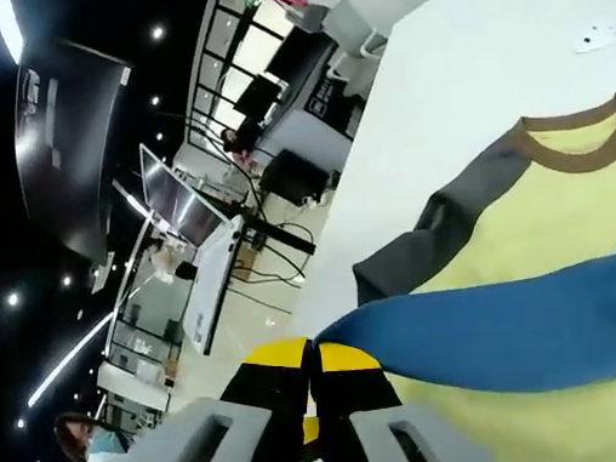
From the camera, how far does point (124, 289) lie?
4.169 m

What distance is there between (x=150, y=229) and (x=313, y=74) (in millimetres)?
4347

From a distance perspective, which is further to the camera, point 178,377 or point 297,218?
point 178,377

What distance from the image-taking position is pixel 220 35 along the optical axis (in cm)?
293.1

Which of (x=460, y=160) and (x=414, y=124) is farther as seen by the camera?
(x=414, y=124)

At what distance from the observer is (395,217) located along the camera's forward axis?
301 millimetres

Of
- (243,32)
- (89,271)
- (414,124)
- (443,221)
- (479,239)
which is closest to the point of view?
(479,239)

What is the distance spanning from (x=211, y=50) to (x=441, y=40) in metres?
4.298

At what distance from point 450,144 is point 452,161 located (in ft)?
0.091

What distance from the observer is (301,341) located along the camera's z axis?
104 mm

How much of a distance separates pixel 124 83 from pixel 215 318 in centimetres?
42.1

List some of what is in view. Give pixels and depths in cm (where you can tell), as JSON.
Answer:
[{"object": "grey sleeve", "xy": [438, 238], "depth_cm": 21.6}, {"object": "blue sleeve", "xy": [534, 326]}, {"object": "brown collar", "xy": [571, 143]}, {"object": "shirt", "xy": [559, 211]}, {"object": "table", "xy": [475, 53], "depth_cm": 25.6}]

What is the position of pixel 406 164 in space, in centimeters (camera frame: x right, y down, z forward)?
(13.5, -9.0, 32.4)

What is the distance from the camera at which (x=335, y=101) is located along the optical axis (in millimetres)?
1923

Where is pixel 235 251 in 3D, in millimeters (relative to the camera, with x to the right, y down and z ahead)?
(-127, 37, 439)

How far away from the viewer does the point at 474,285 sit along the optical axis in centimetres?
17.0

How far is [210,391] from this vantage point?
280.8 centimetres

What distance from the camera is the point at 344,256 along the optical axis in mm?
361
